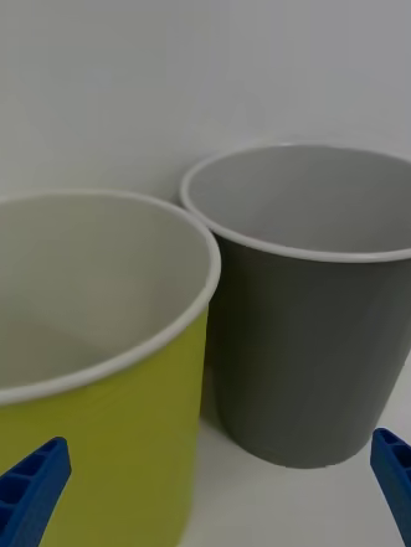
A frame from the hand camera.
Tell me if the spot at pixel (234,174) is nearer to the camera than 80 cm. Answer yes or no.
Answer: yes
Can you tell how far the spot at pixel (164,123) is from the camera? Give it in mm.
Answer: 388 mm
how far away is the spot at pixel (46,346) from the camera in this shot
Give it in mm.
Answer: 398 mm
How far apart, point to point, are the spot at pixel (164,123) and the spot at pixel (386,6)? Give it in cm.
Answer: 23.3 cm
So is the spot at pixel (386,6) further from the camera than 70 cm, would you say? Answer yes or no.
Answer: no
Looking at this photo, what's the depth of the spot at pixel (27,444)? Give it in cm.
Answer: 21.2 cm
